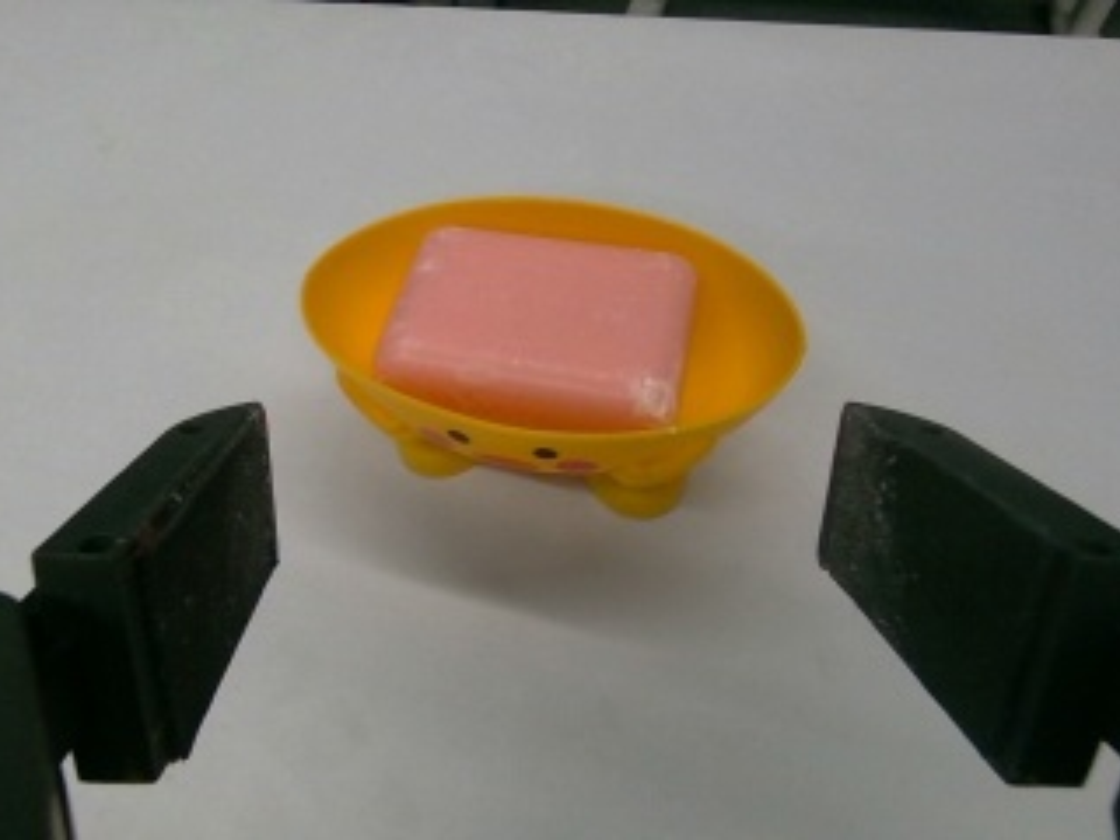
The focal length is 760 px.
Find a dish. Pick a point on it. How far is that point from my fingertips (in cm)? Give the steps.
Where the fingertips would meet: pixel (544, 478), depth ~ 11.2 cm
Dish: pixel (750, 330), depth ~ 19.3 cm
Ahead = object depth - fingertip depth = 19.3 - 11.2 = 8.1 cm
Right of the fingertips ~ 5.9 cm
Down from the fingertips ~ -3.2 cm
Total distance = sqrt(ahead**2 + right**2 + down**2) = sqrt(8.1**2 + 5.9**2 + (-3.2)**2) = 10.5 cm
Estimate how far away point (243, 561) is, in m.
0.093
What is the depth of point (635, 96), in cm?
31.8
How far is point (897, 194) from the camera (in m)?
0.272
